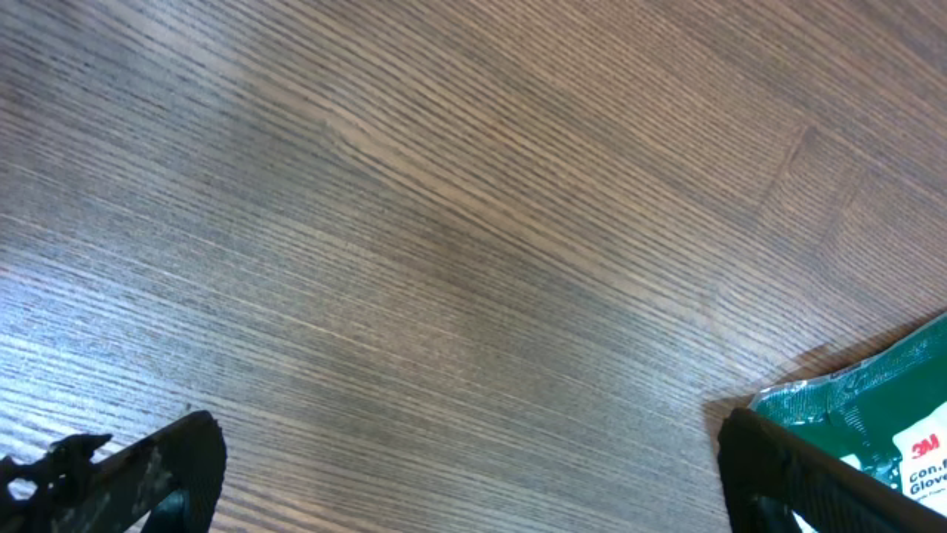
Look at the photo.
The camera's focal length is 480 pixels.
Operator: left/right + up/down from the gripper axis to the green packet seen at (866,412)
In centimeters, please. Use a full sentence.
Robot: To center the green packet seen at (866,412) on the tool axis, the gripper moves 18.0 cm to the right and 8.4 cm down.
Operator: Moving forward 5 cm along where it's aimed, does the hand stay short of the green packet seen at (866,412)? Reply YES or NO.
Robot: YES
